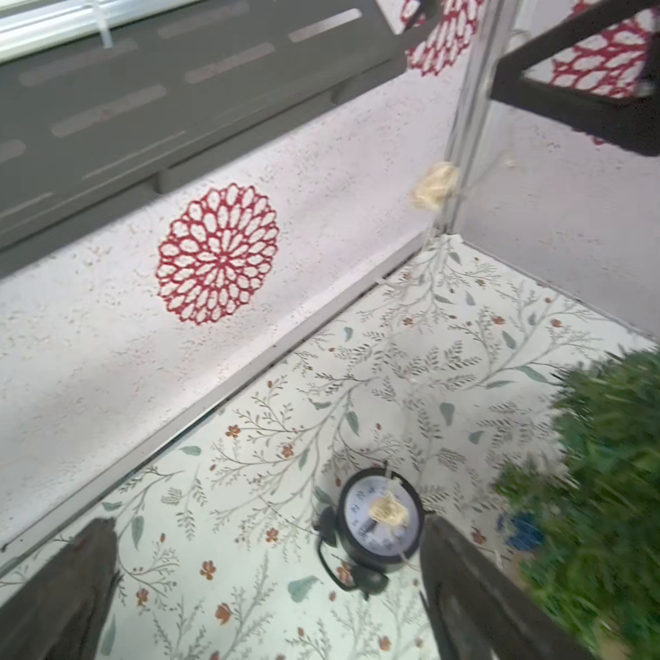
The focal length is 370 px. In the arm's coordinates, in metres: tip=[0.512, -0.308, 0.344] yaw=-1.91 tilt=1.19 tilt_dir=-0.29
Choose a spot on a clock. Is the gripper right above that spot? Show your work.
Clock: at (358, 502)
Going straight down, the gripper lands at: (321, 633)
Gap right in the picture ≈ 0.046 m
Gap up in the picture ≈ 0.098 m
Picture right, in the arm's axes = (cos(yaw), sin(yaw)) = (cos(-1.91), sin(-1.91)) = (-0.333, -0.943)
Picture up, in the arm's axes = (-sin(yaw), cos(yaw)) = (0.943, -0.333)
Move = gap right · picture right + gap up · picture up = 0.046 · (-0.333, -0.943) + 0.098 · (0.943, -0.333) = (0.077, -0.076) m
Goal = tip + move = (0.512, -0.308) + (0.077, -0.076) = (0.589, -0.384) m
Length of the move = √(0.077² + (-0.076)²) = 0.108 m
Lined up (within 0.02 m)? 0.108 ≥ 0.02, so no
